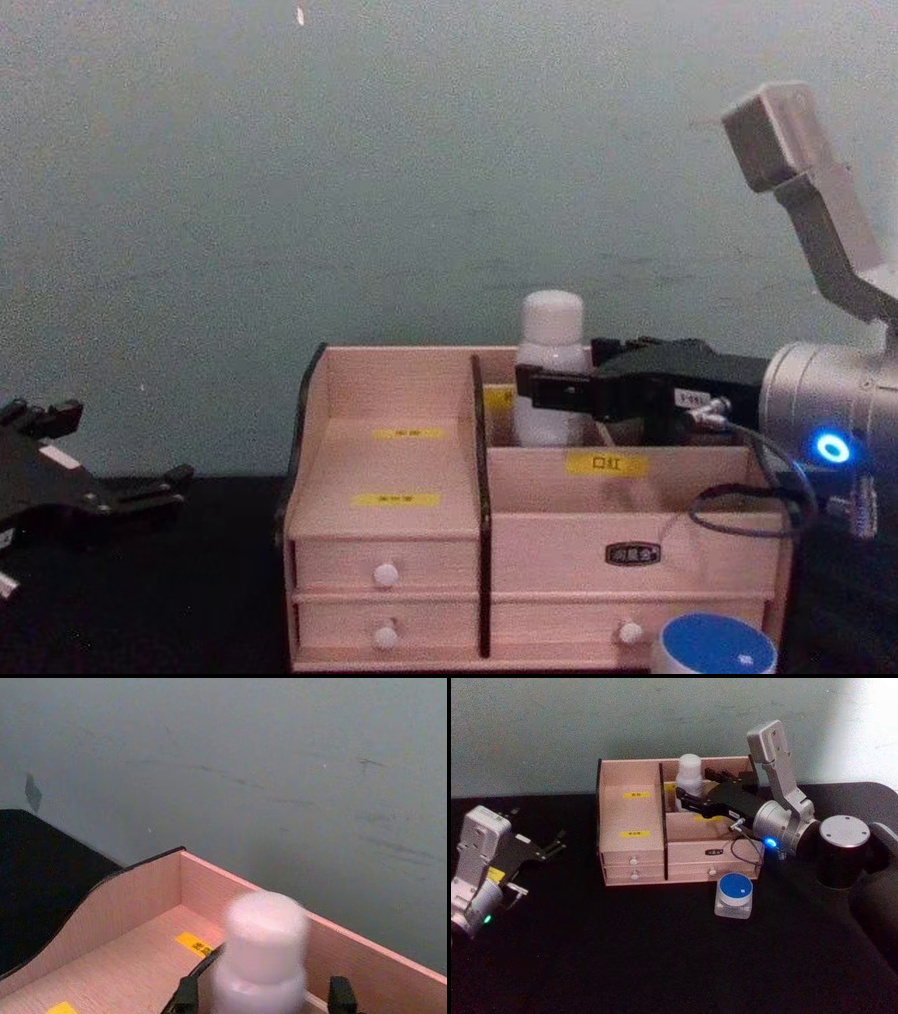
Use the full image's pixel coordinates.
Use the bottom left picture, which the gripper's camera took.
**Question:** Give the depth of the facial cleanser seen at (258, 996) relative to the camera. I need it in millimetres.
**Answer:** 158 millimetres

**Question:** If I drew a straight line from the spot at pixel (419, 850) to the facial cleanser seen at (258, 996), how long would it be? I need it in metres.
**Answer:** 0.191 metres

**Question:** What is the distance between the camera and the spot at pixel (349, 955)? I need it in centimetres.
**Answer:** 23.4 centimetres

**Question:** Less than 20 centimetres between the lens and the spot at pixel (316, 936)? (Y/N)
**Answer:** N

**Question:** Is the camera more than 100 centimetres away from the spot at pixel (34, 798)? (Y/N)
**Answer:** N

